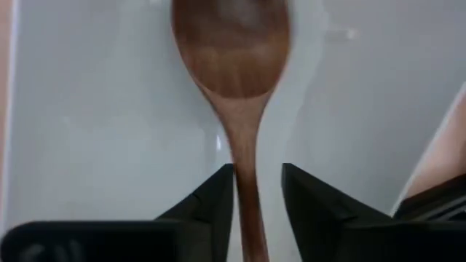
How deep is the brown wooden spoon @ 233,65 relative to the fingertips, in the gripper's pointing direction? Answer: The along-axis distance from the fingertips to the brown wooden spoon @ 233,65 works out to 0.9 cm.
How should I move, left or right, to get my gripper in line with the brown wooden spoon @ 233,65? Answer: Aligning the TCP with the brown wooden spoon @ 233,65 requires a shift to the left.
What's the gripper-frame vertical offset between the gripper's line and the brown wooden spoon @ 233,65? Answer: In the gripper frame, the vertical correction needed to align with the brown wooden spoon @ 233,65 is 4.7 cm up.
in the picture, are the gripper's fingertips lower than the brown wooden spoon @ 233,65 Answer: Yes.
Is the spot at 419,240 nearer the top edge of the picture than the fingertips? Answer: No.
